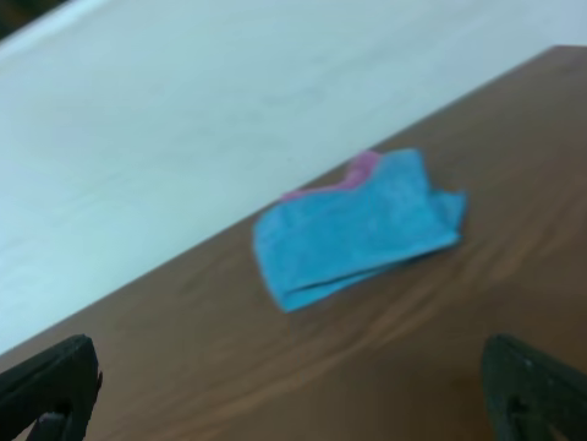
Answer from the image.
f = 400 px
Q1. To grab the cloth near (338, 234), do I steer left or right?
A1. Right

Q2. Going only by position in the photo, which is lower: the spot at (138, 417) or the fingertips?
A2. The spot at (138, 417)

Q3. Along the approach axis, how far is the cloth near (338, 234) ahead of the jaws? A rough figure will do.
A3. Roughly 31 centimetres

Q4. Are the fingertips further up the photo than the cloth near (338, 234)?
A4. No

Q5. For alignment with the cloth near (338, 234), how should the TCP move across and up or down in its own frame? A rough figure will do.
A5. Right: 6 centimetres and down: 12 centimetres

